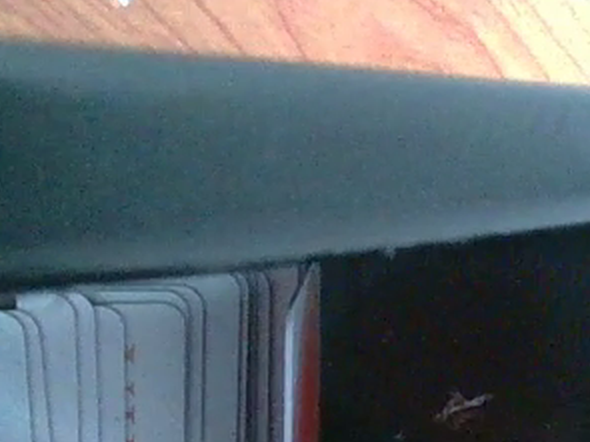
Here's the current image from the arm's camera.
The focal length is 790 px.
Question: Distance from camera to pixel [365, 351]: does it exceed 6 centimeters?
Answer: Yes

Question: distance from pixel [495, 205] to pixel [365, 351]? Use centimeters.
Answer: 7.3 centimeters

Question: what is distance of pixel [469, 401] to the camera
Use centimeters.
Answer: 10.9 centimeters

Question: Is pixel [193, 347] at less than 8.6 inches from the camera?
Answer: Yes

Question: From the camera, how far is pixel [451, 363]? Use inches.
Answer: 4.3 inches

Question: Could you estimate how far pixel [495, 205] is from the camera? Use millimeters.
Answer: 51 millimeters

